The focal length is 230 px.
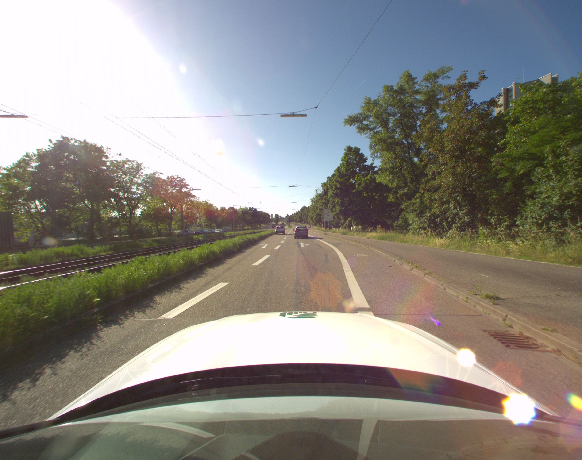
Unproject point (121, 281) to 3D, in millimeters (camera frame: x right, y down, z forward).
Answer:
(-3529, 1064, 4828)

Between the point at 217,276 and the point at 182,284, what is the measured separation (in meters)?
1.13

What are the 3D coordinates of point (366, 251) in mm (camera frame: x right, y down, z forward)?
(4156, 1176, 12468)

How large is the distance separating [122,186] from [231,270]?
121 feet

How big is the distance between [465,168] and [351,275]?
929 centimetres

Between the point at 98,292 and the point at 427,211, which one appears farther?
the point at 427,211

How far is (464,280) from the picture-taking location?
18.0ft

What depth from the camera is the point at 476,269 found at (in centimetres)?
651

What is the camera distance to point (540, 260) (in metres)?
7.15

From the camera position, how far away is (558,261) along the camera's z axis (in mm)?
6676

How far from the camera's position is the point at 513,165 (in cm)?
1700

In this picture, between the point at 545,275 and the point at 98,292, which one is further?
the point at 545,275

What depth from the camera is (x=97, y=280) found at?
477cm

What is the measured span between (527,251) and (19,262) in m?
20.5

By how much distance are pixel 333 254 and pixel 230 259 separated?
5.15 m

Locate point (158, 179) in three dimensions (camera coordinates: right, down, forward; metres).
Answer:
(-21.49, -8.12, 37.21)

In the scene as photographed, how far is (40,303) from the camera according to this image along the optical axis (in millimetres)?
3437

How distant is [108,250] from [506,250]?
20920 millimetres

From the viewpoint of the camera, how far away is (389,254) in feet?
34.5

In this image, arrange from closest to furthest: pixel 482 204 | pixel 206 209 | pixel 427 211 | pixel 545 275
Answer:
pixel 545 275
pixel 482 204
pixel 427 211
pixel 206 209

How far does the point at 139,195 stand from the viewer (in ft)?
108

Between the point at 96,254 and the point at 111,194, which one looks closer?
the point at 96,254

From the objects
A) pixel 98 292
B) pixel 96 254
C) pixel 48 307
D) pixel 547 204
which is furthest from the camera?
pixel 96 254
